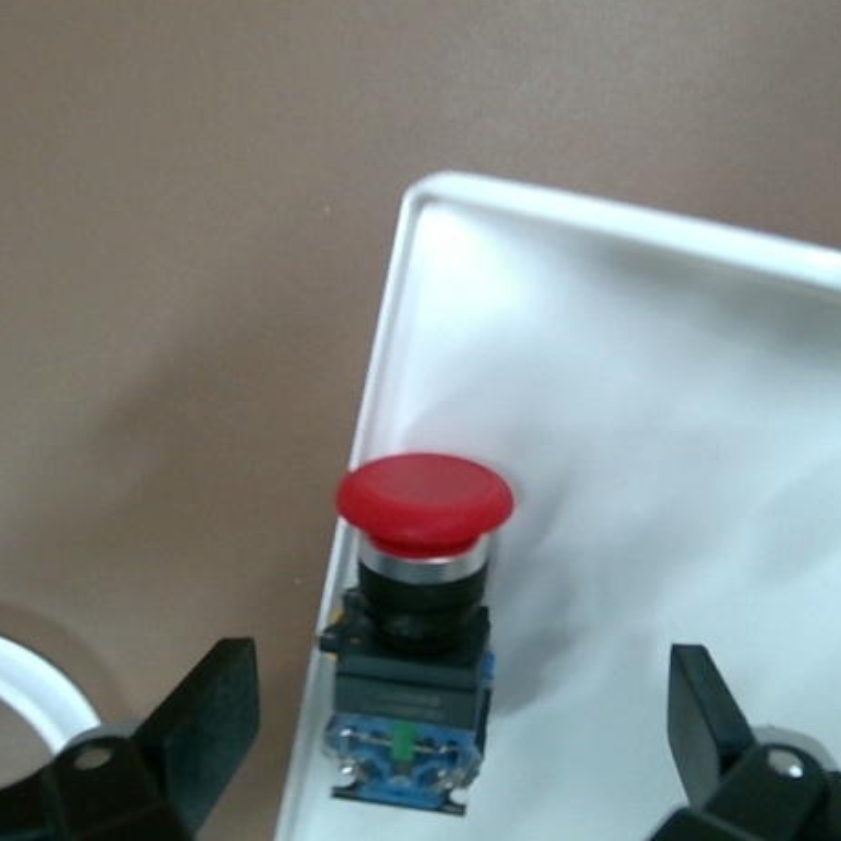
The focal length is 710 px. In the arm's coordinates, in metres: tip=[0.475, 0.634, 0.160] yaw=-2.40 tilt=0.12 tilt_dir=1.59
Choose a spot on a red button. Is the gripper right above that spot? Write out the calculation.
Red button: at (413, 644)
Going straight down, the gripper lands at: (481, 610)
Gap right in the picture ≈ -0.016 m
Gap up in the picture ≈ -0.004 m
Picture right, in the arm's axes = (cos(yaw), sin(yaw)) = (cos(-2.40), sin(-2.40)) = (-0.737, -0.675)
Picture up, in the arm's axes = (-sin(yaw), cos(yaw)) = (0.675, -0.737)
Move = gap right × picture right + gap up × picture up = -0.016 × (-0.737, -0.675) + (-0.004) × (0.675, -0.737) = (0.009, 0.014) m
Target = tip + move = (0.475, 0.634) + (0.009, 0.014) = (0.484, 0.648) m
Length of the move = √(0.009² + 0.014²) = 0.017 m
Lined up (within 0.02 m)? 0.017 < 0.02, so yes
